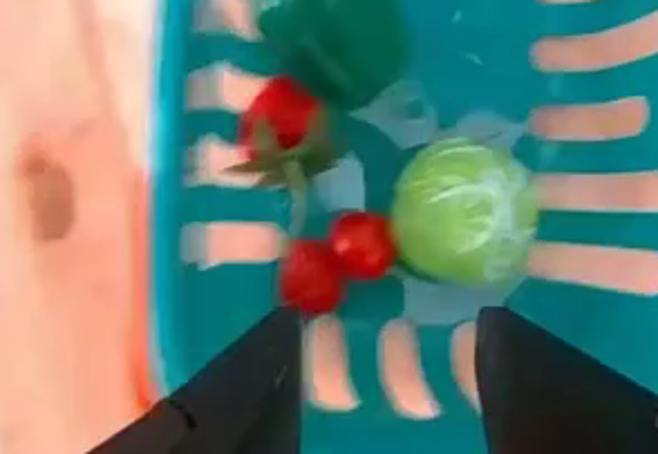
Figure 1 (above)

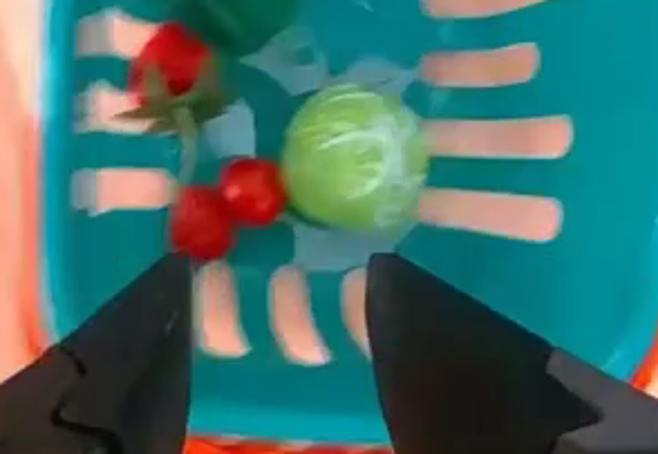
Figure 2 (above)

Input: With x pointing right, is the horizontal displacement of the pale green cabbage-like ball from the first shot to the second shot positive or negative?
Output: negative
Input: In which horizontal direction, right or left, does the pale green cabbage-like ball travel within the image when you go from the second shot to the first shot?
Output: right
